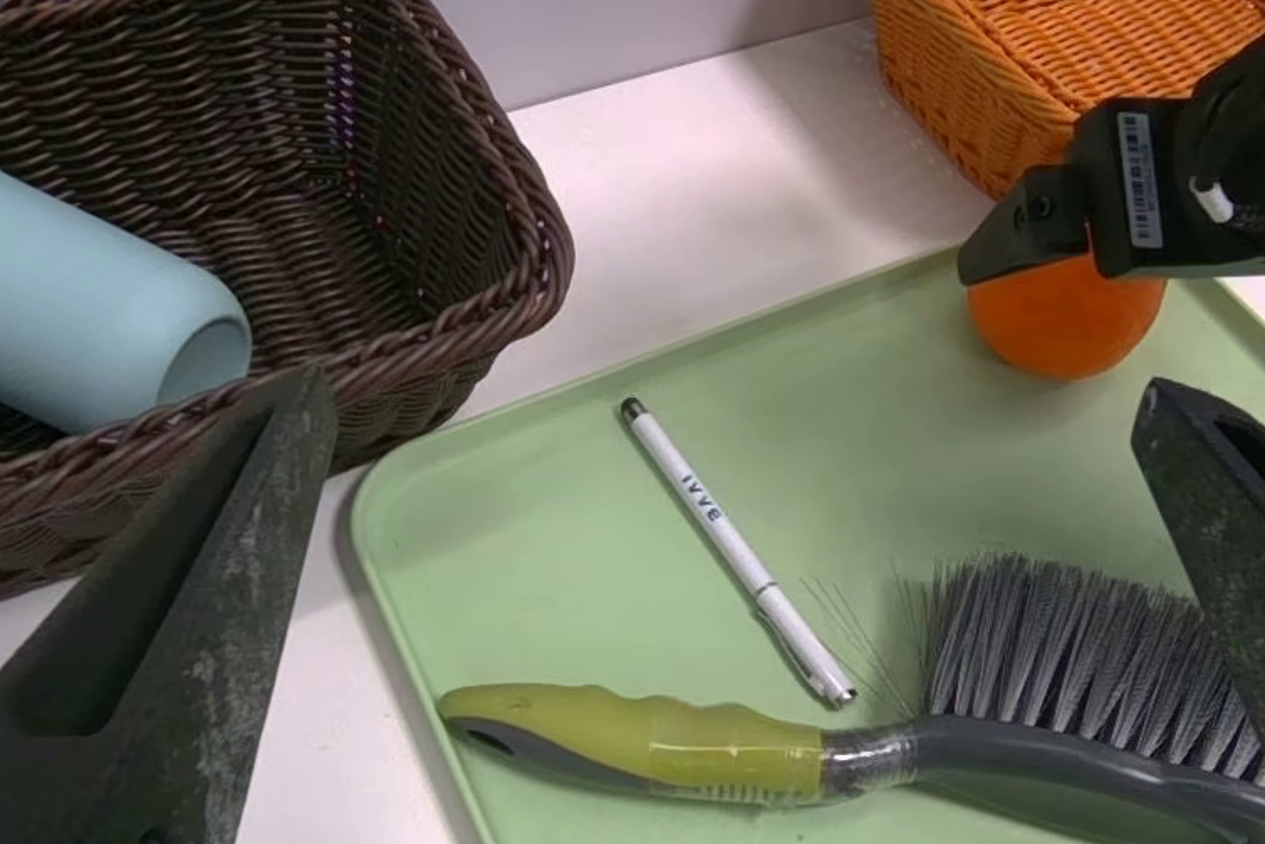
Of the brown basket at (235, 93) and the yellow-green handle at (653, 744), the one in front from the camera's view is the yellow-green handle.
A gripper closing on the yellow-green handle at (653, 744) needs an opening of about 26mm.
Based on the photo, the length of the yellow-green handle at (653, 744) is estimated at 114mm.
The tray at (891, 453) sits 418mm from the camera.
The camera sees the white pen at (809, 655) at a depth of 360mm.
